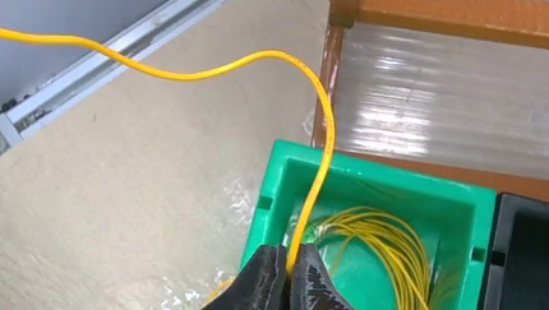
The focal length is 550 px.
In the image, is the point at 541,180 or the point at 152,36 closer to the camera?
the point at 541,180

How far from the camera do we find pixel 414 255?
1.102 feet

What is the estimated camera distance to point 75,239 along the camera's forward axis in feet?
1.19

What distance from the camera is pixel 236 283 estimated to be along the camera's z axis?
10.9cm

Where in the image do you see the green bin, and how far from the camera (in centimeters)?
(466, 204), 28.0 centimeters

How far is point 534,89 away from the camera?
0.38 metres

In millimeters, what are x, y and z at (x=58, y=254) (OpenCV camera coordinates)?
(-137, 64, 360)

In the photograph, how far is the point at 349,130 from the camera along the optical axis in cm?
37.1

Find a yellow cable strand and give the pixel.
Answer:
(328, 126)

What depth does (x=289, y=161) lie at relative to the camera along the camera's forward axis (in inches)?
11.39

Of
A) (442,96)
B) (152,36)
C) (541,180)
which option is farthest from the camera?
(152,36)

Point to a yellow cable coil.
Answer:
[392, 269]

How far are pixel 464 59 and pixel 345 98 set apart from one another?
0.09 m

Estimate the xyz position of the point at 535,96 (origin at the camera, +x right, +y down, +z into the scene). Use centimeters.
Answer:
(18.5, -4.2, 37.4)

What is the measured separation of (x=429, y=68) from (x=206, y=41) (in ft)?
0.52

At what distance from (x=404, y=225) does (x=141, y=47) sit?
0.23 meters

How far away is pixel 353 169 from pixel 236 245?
110 mm

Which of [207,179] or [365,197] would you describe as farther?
[207,179]

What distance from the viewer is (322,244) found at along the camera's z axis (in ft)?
1.13

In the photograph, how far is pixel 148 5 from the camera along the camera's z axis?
43.9 cm
